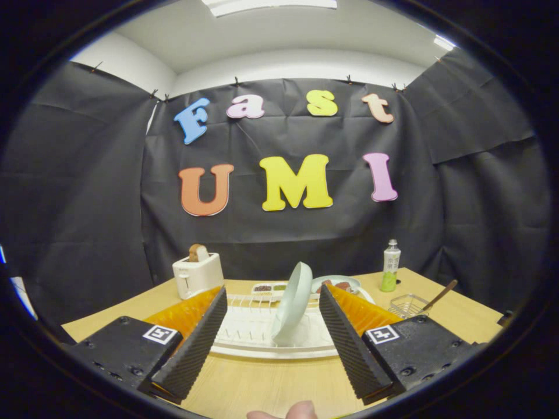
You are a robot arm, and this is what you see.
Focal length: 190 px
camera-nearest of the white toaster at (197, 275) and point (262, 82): the white toaster at (197, 275)
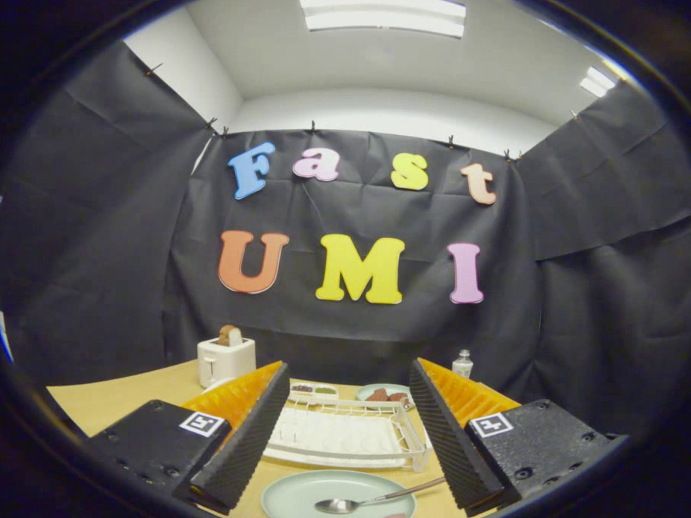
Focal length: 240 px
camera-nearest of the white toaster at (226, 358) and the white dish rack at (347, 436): the white dish rack
